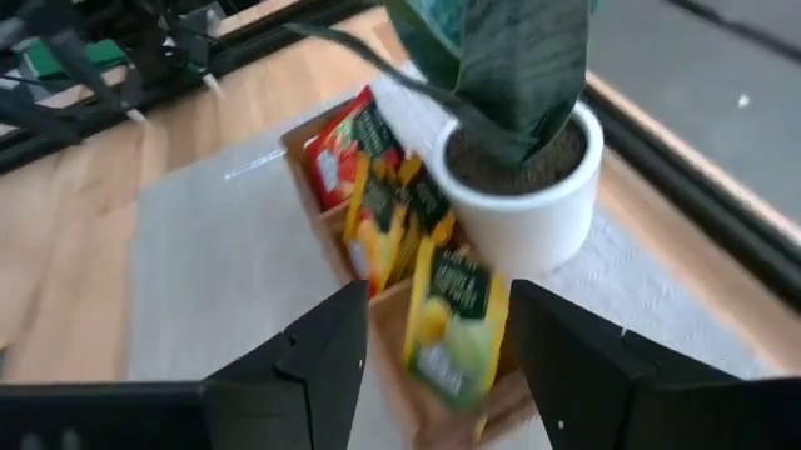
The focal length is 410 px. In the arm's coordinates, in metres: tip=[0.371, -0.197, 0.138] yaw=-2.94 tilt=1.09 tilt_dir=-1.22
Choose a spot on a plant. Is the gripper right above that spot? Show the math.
Plant: at (496, 50)
Spot straight below the gripper: (485, 395)
Error right in the picture ≈ 0.028 m
Error up in the picture ≈ 0.091 m
Picture right, in the arm's axes = (cos(yaw), sin(yaw)) = (cos(-2.94), sin(-2.94)) = (-0.980, -0.200)
Picture up, in the arm's axes = (-sin(yaw), cos(yaw)) = (0.200, -0.980)
Move = error right × picture right + error up × picture up = 0.028 × (-0.980, -0.200) + 0.091 × (0.200, -0.980) = (-0.009, -0.095) m
New position = tip + move = (0.371, -0.197) + (-0.009, -0.095) = (0.362, -0.292) m
Distance to move = √((-0.009)² + (-0.095)²) = 0.095 m
Lined up (within 0.02 m)? 0.095 ≥ 0.02, so no
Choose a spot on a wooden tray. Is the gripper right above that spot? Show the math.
Wooden tray: at (443, 429)
Spot straight below the gripper: (485, 395)
Error right in the picture ≈ -0.021 m
Error up in the picture ≈ -0.009 m
Picture right, in the arm's axes = (cos(yaw), sin(yaw)) = (cos(-2.94), sin(-2.94)) = (-0.980, -0.200)
Picture up, in the arm's axes = (-sin(yaw), cos(yaw)) = (0.200, -0.980)
Move = error right × picture right + error up × picture up = -0.021 × (-0.980, -0.200) + (-0.009) × (0.200, -0.980) = (0.019, 0.013) m
New position = tip + move = (0.371, -0.197) + (0.019, 0.013) = (0.390, -0.184) m
Distance to move = √(0.019² + 0.013²) = 0.023 m
Lined up (within 0.02 m)? 0.023 ≥ 0.02, so no
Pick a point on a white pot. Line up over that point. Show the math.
White pot: at (527, 230)
Spot straight below the gripper: (485, 395)
Error right in the picture ≈ 0.033 m
Error up in the picture ≈ 0.083 m
Picture right, in the arm's axes = (cos(yaw), sin(yaw)) = (cos(-2.94), sin(-2.94)) = (-0.980, -0.200)
Picture up, in the arm's axes = (-sin(yaw), cos(yaw)) = (0.200, -0.980)
Move = error right × picture right + error up × picture up = 0.033 × (-0.980, -0.200) + 0.083 × (0.200, -0.980) = (-0.016, -0.088) m
New position = tip + move = (0.371, -0.197) + (-0.016, -0.088) = (0.355, -0.285) m
Distance to move = √((-0.016)² + (-0.088)²) = 0.089 m
Already lined up (within 0.02 m)? 0.089 ≥ 0.02, so no
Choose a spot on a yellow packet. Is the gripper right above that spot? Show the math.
Yellow packet: at (377, 210)
Spot straight below the gripper: (485, 395)
Error right in the picture ≈ -0.047 m
Error up in the picture ≈ 0.099 m
Picture right, in the arm's axes = (cos(yaw), sin(yaw)) = (cos(-2.94), sin(-2.94)) = (-0.980, -0.200)
Picture up, in the arm's axes = (-sin(yaw), cos(yaw)) = (0.200, -0.980)
Move = error right × picture right + error up × picture up = -0.047 × (-0.980, -0.200) + 0.099 × (0.200, -0.980) = (0.066, -0.088) m
New position = tip + move = (0.371, -0.197) + (0.066, -0.088) = (0.437, -0.285) m
Distance to move = √(0.066² + (-0.088)²) = 0.110 m
Lined up (within 0.02 m)? 0.110 ≥ 0.02, so no
